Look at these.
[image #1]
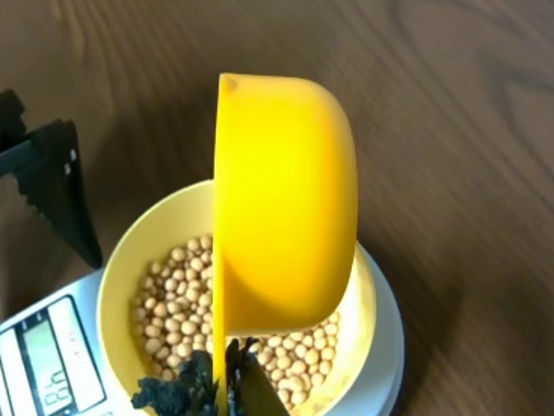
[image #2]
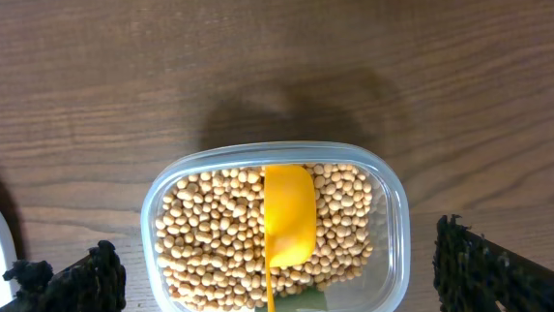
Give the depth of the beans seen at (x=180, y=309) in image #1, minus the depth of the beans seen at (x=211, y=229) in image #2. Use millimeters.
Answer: 32mm
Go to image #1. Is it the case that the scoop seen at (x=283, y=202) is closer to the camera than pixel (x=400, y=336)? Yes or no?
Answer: Yes
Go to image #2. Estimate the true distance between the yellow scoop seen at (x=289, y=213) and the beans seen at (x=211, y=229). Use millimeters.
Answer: 51mm
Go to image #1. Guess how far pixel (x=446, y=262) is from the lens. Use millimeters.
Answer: 302mm
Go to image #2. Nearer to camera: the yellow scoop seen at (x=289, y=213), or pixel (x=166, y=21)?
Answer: The yellow scoop seen at (x=289, y=213)
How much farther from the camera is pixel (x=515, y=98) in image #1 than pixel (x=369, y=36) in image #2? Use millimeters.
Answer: 118mm
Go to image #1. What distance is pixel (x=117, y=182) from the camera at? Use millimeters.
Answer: 335mm
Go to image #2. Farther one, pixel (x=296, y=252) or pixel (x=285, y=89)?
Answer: Pixel (x=285, y=89)
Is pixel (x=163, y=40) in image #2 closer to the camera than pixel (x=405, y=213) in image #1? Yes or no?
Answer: Yes
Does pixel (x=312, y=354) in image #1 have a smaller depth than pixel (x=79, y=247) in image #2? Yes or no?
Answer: Yes
